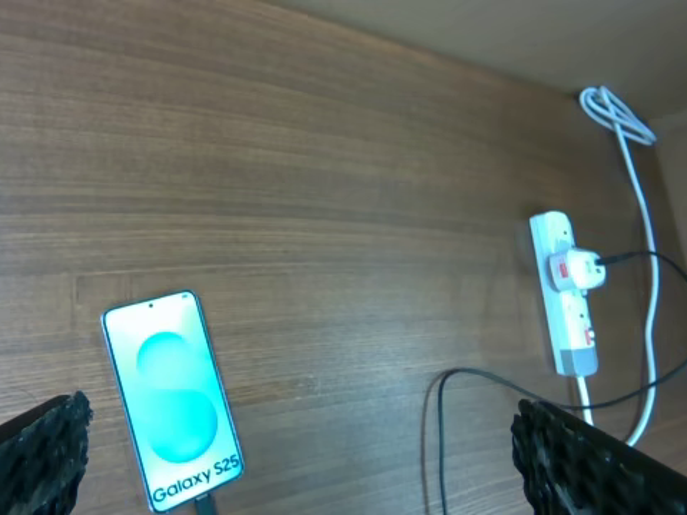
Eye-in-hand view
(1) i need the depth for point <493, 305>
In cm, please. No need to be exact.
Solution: 54 cm.
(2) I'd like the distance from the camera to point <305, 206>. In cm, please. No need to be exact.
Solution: 43 cm.
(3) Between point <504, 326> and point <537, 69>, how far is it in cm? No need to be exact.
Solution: 38 cm.
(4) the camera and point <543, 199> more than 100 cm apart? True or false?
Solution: False.
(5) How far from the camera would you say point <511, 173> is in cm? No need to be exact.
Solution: 62 cm.
